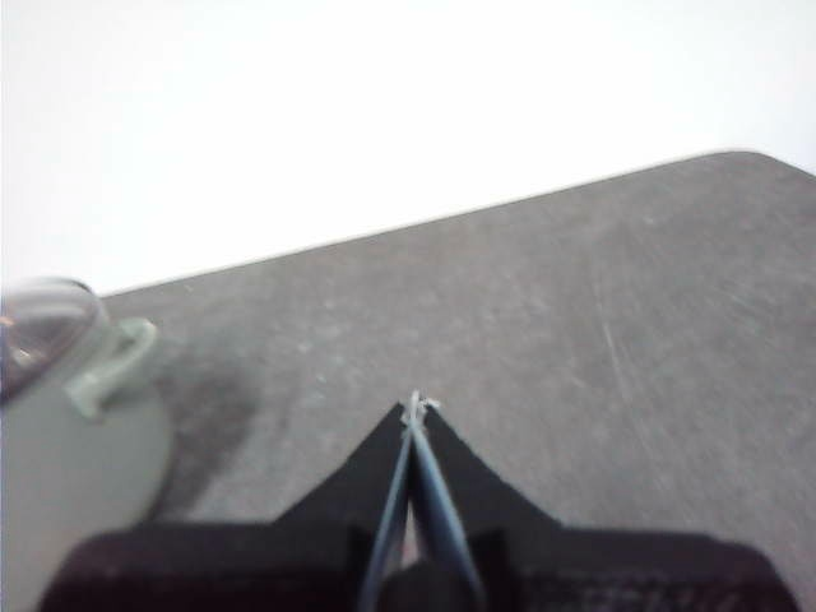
Give the distance from the end effector fingertips to the lid. In cm, please.
around 39.8 centimetres
